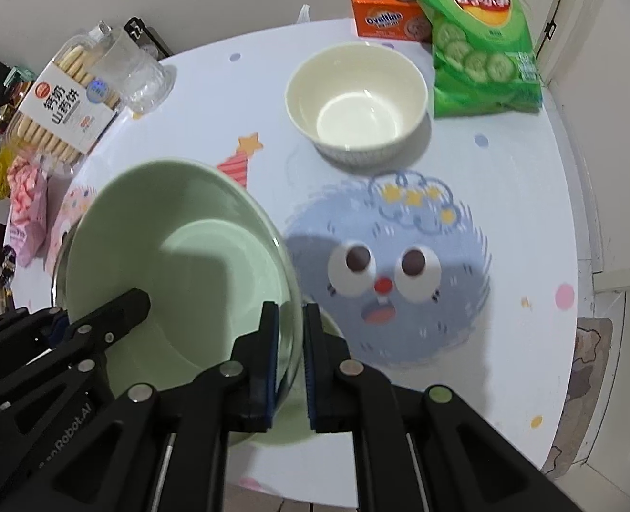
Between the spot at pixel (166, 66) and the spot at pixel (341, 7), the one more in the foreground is the spot at pixel (166, 66).
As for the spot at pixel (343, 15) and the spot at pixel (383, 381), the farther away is the spot at pixel (343, 15).
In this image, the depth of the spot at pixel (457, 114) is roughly 24 cm.
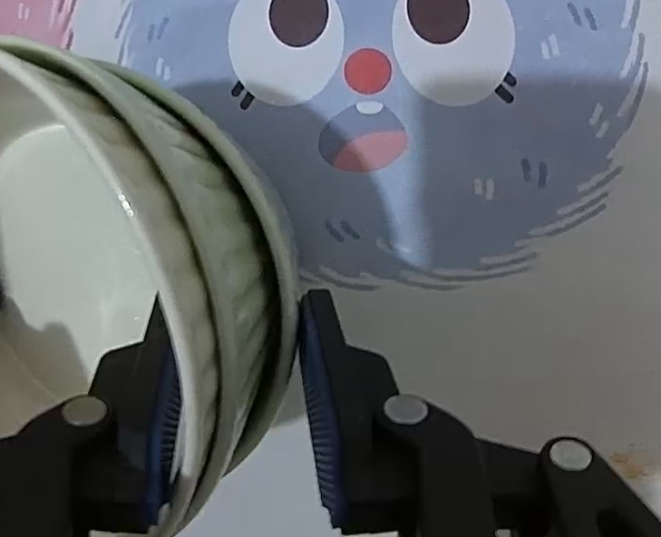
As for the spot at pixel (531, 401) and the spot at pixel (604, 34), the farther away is the spot at pixel (531, 401).
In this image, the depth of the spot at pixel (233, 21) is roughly 17 cm.
